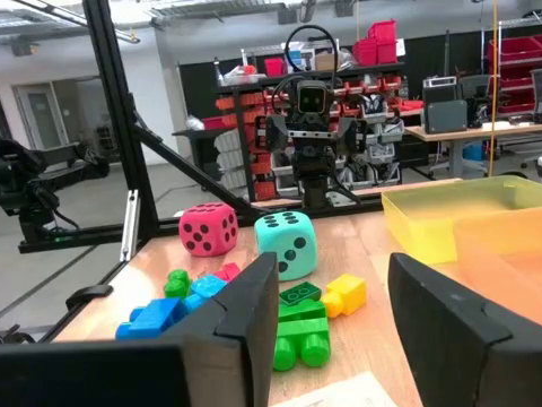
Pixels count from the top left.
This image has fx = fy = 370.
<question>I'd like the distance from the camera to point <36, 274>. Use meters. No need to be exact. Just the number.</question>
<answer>2.9</answer>
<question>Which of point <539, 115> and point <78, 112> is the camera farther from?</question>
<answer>point <78, 112></answer>
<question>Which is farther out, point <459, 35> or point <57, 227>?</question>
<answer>point <459, 35></answer>
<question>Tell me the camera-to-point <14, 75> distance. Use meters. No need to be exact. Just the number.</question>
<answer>4.8</answer>
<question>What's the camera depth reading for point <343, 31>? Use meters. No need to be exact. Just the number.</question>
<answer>4.3</answer>
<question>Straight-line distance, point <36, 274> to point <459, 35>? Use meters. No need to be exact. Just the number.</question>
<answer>4.9</answer>
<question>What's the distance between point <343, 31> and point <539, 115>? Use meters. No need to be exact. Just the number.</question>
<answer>2.7</answer>
